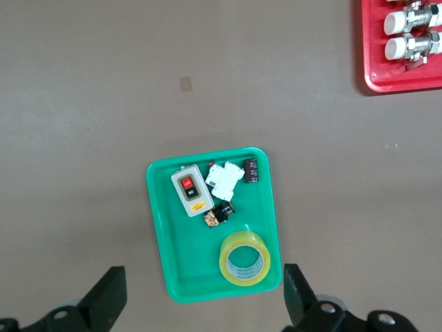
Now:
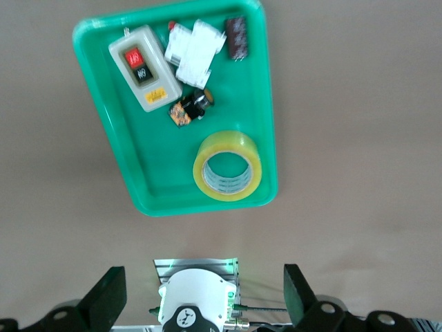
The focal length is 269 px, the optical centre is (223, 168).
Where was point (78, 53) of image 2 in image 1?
[148, 179]
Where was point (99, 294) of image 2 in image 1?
on the gripper
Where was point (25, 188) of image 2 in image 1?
[75, 280]
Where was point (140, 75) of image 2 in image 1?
[190, 193]
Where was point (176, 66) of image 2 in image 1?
[212, 187]
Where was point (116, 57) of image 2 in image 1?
[175, 182]
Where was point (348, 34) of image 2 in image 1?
[319, 168]
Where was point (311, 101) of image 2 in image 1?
[300, 208]
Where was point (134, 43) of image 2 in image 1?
[188, 173]
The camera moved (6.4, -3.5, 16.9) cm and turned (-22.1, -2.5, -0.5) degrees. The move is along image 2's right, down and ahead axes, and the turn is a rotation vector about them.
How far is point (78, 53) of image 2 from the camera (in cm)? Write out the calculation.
Match in image 1: (148, 179)
Lens distortion: small
Without the rotation = (148, 179) rotated by (22.1, 2.5, 0.5) degrees = (157, 71)
Shift in x = 157 - 78 = 79 px
Pixels from centre = 157 - 223 = -66 px
Depth = (focal length * move right - pixels from centre * move ahead) / shift = (269 * 6.4 - (-66) * 16.9) / 79 = (1721.6 - (-1115.4)) / 79 = 2837 / 79 = 35.9 cm
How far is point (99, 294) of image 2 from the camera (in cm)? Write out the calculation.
Match in image 1: it moves with the camera, so can't triangulate
Depth ≈ 11.9 cm
